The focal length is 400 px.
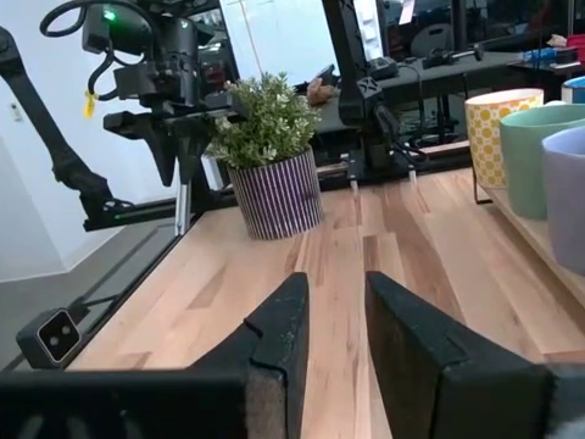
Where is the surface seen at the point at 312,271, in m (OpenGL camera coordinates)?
(0.025, -0.064, -0.490)

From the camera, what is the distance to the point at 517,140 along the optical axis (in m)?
0.366

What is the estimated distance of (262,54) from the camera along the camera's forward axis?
2722 millimetres

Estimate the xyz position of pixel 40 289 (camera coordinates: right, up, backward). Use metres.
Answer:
(-1.533, -0.427, -2.426)

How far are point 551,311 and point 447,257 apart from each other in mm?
128

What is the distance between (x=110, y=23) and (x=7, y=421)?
19.91 inches

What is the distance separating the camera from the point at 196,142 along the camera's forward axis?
492 mm

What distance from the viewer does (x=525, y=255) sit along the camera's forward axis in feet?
1.365

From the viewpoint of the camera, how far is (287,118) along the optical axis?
0.544 meters

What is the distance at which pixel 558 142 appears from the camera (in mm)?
309

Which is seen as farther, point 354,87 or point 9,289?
point 9,289

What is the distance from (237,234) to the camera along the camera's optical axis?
66.0cm

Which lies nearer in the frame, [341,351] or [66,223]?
[341,351]

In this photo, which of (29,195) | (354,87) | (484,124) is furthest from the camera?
(29,195)

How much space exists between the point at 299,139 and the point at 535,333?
1.209ft

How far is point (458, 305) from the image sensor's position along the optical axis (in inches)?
14.45

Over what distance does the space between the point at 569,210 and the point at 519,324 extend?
0.106 m

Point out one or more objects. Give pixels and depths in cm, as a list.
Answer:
- striped pot (276,159): 55.6 cm
